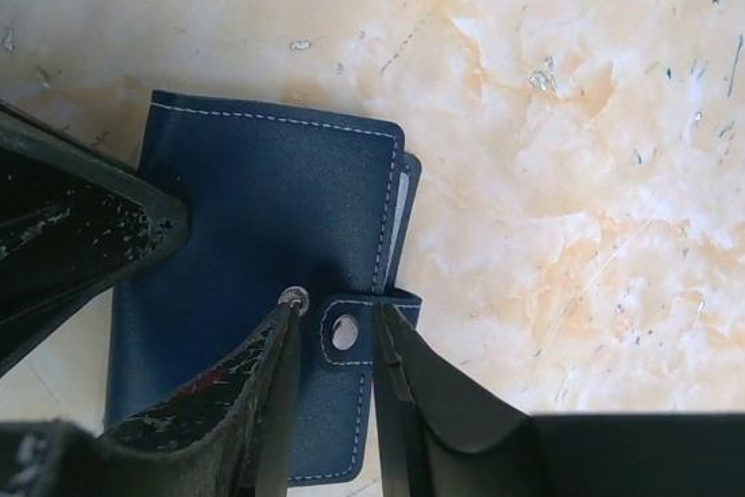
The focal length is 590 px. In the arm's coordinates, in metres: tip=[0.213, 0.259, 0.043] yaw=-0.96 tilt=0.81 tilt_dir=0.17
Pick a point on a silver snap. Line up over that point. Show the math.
Silver snap: at (346, 328)
Going straight down, the gripper lands at: (318, 300)
Offset right in the image ≈ 0.008 m
Offset up in the image ≈ -0.008 m
Image right, in the arm's axes = (cos(yaw), sin(yaw)) = (cos(-0.96), sin(-0.96)) = (0.574, -0.819)
Image up, in the arm's axes = (-sin(yaw), cos(yaw)) = (0.819, 0.574)
Move = offset right × image right + offset up × image up = 0.008 × (0.574, -0.819) + (-0.008) × (0.819, 0.574) = (-0.002, -0.011) m
Goal = tip + move = (0.213, 0.259) + (-0.002, -0.011) = (0.211, 0.248) m
Length of the move = √((-0.002)² + (-0.011)²) = 0.011 m
Lined up to begin with (within 0.02 m)? 0.011 < 0.02, so yes
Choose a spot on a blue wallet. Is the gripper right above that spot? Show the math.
Blue wallet: at (294, 180)
Going straight down, the gripper lands at: (318, 300)
Offset right in the image ≈ -0.006 m
Offset up in the image ≈ 0.033 m
Image right, in the arm's axes = (cos(yaw), sin(yaw)) = (cos(-0.96), sin(-0.96)) = (0.574, -0.819)
Image up, in the arm's axes = (-sin(yaw), cos(yaw)) = (0.819, 0.574)
Move = offset right × image right + offset up × image up = -0.006 × (0.574, -0.819) + 0.033 × (0.819, 0.574) = (0.024, 0.024) m
Goal = tip + move = (0.213, 0.259) + (0.024, 0.024) = (0.237, 0.283) m
Length of the move = √(0.024² + 0.024²) = 0.034 m
Lined up (within 0.02 m)? 0.034 ≥ 0.02, so no
